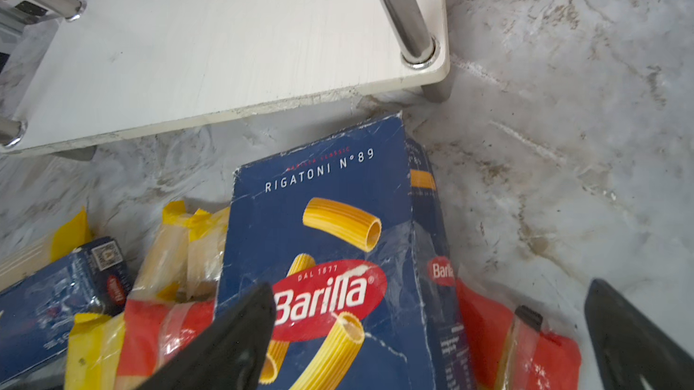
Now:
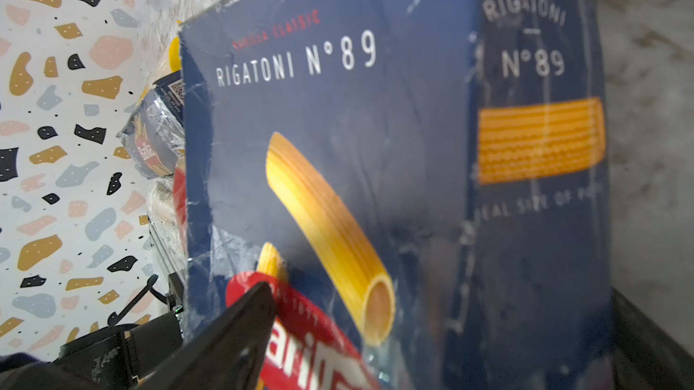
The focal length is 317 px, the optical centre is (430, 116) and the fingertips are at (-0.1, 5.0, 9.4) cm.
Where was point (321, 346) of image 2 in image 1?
[338, 277]
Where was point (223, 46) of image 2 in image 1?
[277, 172]
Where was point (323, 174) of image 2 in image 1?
[344, 202]
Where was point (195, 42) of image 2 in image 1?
[250, 175]
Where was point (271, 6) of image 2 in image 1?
[322, 148]
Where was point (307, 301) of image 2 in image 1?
[329, 263]
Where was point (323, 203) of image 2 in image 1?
[343, 213]
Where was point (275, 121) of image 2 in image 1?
[315, 193]
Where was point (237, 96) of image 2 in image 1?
[282, 192]
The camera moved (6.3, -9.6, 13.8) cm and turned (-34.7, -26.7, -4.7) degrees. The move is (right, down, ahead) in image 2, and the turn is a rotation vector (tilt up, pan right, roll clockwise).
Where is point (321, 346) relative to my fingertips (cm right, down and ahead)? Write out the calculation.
Match in image 1: (338, 277)
Lens distortion: small
Without the rotation = (338, 277) rotated by (34.7, 26.7, 4.7) degrees = (491, 67)
Shift in y = 67 - 346 = -279 px
Pixels from centre = 67 - 116 = -49 px
Depth = (focal length * move down - pixels from centre * move ahead) / shift = (317 * (-9.6) - (-49) * 13.8) / (-279) = (-3043.2 - (-676.2)) / (-279) = -2367 / (-279) = 8.5 cm
Right of the camera ≈ -2.9 cm
Down from the camera ≈ 5.7 cm
Offset = (right, down, depth) - fingertips = (-2.9, 5.7, 8.5) - (-0.1, 5.0, 9.4) = (-2.8, 0.7, -0.9) cm
Between the fingers? maybe
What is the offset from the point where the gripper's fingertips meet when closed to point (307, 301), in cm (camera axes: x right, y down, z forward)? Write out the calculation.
Match in image 1: (329, 263)
Lens distortion: small
Without the rotation = (329, 263) rotated by (34.7, 26.7, 4.7) degrees = (484, 55)
Shift in y = 55 - 301 = -246 px
Pixels from centre = 55 - 116 = -61 px
Depth = (focal length * move down - pixels from centre * move ahead) / shift = (317 * (-9.6) - (-61) * 13.8) / (-246) = (-3043.2 - (-841.8)) / (-246) = -2201.4 / (-246) = 8.9 cm
Right of the camera ≈ -3.5 cm
Down from the camera ≈ 4.9 cm
Offset = (right, down, depth) - fingertips = (-3.5, 4.9, 8.9) - (-0.1, 5.0, 9.4) = (-3.4, -0.1, -0.5) cm
Between the fingers? maybe
